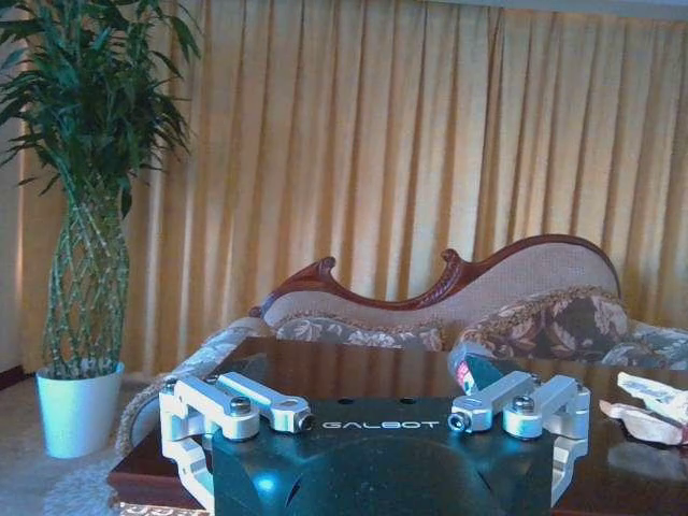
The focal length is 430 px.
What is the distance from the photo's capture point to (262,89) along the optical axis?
2.40m

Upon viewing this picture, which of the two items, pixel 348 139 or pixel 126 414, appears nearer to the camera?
pixel 126 414

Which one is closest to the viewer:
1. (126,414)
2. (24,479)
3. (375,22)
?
(126,414)

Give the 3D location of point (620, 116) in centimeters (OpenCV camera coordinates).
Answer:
(160.6, -85.3, 244.4)

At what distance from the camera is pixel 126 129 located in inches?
67.03

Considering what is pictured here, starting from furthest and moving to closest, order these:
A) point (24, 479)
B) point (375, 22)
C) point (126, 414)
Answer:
point (375, 22) → point (24, 479) → point (126, 414)

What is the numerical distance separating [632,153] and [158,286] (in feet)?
9.44

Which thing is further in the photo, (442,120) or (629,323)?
(442,120)

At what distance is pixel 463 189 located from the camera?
7.942ft

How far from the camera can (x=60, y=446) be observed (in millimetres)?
1734

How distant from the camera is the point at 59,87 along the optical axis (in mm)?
1589

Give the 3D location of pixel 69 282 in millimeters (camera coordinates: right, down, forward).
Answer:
(-1181, 83, 1798)

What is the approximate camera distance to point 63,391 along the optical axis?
1689 millimetres

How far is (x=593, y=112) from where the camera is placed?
8.026 feet

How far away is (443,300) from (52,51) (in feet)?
6.16

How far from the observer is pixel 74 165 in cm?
170.1

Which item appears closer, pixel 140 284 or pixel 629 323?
pixel 629 323

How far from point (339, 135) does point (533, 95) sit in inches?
45.58

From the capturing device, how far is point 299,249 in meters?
2.46

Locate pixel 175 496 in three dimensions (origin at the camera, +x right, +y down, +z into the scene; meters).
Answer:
(-0.144, 0.198, 0.356)

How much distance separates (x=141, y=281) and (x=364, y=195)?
1.39m

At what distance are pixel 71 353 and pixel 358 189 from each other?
1636 mm

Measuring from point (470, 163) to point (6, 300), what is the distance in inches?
107.15
